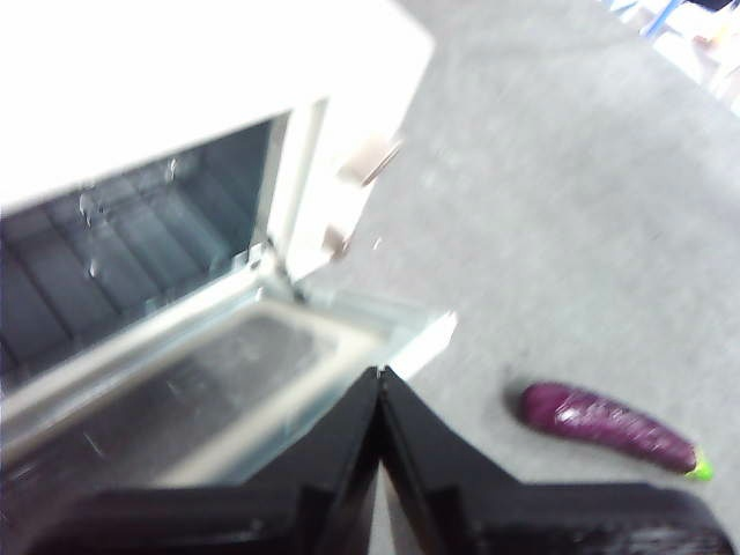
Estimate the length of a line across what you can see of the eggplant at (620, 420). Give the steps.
True span ≈ 3.2 cm
Edges: (613, 447), (625, 406)
Span in the image = √((625 - 613)² + (447 - 406)²) = 43 px
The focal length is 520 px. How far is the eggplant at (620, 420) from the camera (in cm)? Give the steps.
Depth = focal length × true span / span in the image = 520 × 3.2 / 43 = 38.7 cm
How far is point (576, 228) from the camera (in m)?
0.540
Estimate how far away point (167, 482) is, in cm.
31.2
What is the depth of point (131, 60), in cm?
19.7
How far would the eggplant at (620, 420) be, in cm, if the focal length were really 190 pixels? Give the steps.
Depth = focal length × true span / span in the image = 190 × 3.2 / 43 = 14.1 cm
